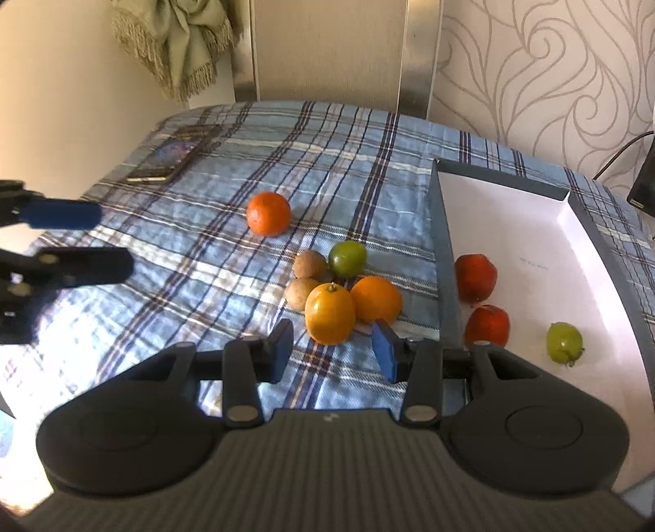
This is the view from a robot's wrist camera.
What's the 3D distance the lone tangerine at pixel (268, 214) to the orange at pixel (377, 299)?
Approx. 11.2 cm.
I'd like to know the width of the lone tangerine.
Approx. 3.9 cm.
gripper aperture needed for the green lime?
Approx. 2.6 cm.
The green lime at pixel (347, 259) and the yellow-orange citrus at pixel (330, 313): distance?
Approx. 5.3 cm.
How much distance separates the camera from the lone tangerine?
Approx. 23.7 cm.
